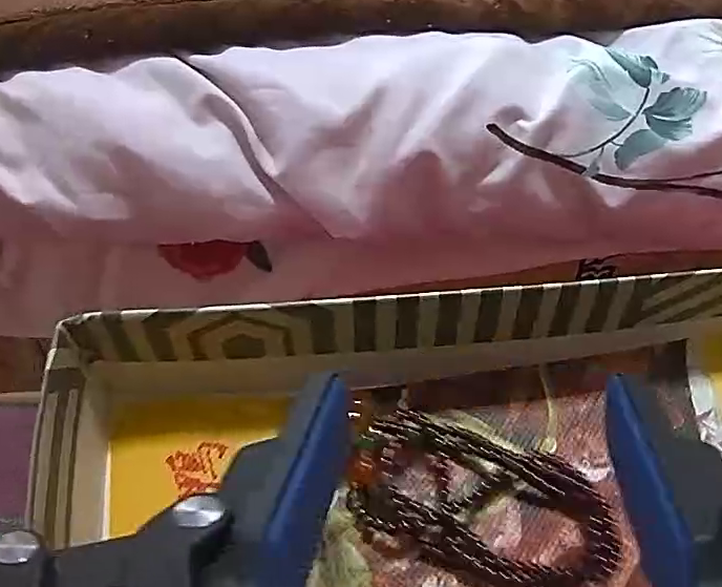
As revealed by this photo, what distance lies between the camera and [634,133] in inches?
12.81

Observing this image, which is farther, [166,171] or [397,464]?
[166,171]

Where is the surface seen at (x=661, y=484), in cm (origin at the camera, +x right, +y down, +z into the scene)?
(4.1, 2.8, 8.1)

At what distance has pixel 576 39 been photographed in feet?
1.17

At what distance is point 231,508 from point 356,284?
276 mm

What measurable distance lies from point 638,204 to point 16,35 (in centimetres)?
37.5

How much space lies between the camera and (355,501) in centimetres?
15.3

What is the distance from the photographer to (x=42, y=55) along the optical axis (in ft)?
1.04

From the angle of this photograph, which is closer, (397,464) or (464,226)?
(397,464)

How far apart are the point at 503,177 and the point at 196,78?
0.17 meters

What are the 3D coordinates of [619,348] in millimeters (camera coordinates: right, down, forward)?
(72, 17, 172)

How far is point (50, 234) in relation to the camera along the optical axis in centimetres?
31.8

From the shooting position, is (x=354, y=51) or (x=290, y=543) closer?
(x=290, y=543)

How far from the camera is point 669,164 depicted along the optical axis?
32.8 cm

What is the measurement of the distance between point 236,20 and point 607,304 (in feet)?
0.89

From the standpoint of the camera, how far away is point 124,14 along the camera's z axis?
327mm

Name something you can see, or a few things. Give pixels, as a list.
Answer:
- dark bead bracelet (490,507)

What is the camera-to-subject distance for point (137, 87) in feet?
1.03
